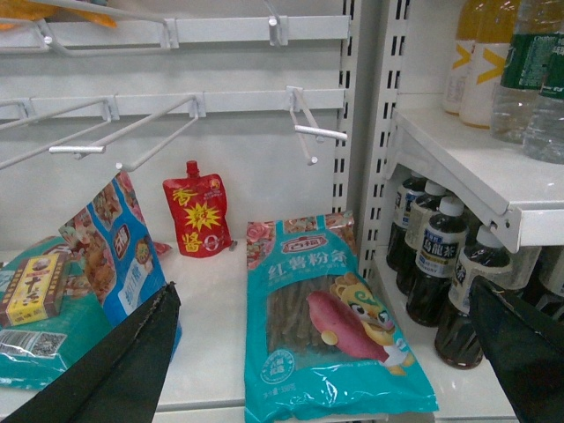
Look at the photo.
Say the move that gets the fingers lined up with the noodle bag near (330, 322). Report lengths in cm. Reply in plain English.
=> Go 4.4 centimeters to the right and 26.4 centimeters down.
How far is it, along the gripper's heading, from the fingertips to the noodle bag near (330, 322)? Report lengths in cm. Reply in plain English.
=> I'd say 23.7 centimeters.
